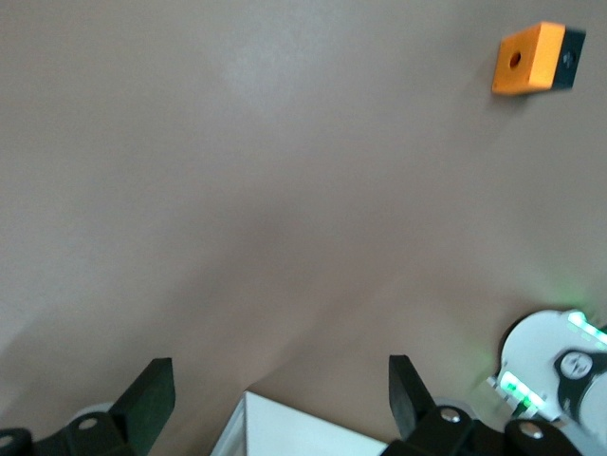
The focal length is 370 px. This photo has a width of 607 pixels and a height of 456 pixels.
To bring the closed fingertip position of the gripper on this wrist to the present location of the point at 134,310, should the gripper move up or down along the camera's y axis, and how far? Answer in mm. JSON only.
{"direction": "down", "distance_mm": 56}

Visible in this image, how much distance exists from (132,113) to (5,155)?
6.42 inches

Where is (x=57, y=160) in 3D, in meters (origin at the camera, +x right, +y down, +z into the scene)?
(-0.316, -0.088, 0.463)

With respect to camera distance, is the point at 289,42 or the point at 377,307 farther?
the point at 377,307

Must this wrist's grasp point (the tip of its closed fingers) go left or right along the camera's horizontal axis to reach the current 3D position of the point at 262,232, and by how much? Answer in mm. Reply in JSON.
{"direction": "left", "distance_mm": 52}

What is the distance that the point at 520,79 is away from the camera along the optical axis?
0.479 m

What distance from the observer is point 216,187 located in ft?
1.651

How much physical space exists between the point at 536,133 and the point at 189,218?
1.763ft

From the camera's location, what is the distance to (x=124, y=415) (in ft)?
0.370

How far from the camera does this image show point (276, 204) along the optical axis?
1.713ft

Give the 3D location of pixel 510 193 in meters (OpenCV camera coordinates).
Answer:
(0.325, -0.057, 0.578)

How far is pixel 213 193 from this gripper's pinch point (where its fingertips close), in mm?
376

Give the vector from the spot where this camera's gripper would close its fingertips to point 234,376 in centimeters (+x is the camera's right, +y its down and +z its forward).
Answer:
(-10.0, 17.1, 41.0)

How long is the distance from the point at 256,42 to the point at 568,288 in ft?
2.142

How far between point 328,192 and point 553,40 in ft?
1.114

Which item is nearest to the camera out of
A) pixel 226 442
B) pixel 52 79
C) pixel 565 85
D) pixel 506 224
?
pixel 52 79

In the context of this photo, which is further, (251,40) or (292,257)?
(292,257)

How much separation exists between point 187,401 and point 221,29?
1.760ft

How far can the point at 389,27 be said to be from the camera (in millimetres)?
491

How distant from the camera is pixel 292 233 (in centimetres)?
53.6

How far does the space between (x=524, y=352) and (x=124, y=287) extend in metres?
0.631

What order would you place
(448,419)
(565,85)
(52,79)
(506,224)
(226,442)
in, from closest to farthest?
1. (448,419)
2. (52,79)
3. (565,85)
4. (226,442)
5. (506,224)

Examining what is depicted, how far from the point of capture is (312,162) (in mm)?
517

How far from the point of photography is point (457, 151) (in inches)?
21.57

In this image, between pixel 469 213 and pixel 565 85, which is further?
pixel 469 213

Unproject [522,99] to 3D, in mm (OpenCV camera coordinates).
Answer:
(324, -195, 545)

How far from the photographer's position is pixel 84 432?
0.099 meters
